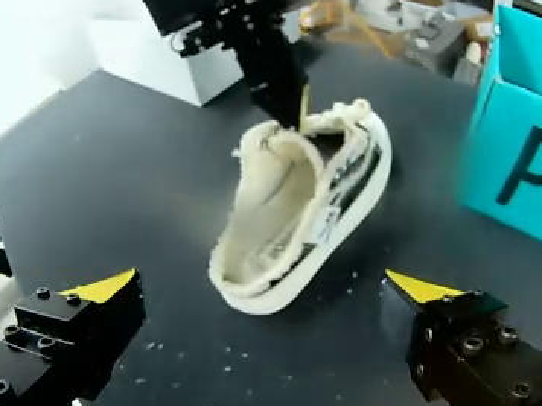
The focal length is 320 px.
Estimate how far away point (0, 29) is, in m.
0.987
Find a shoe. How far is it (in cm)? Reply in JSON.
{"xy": [334, 190], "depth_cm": 26.0}
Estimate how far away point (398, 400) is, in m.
0.186
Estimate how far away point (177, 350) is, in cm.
24.3
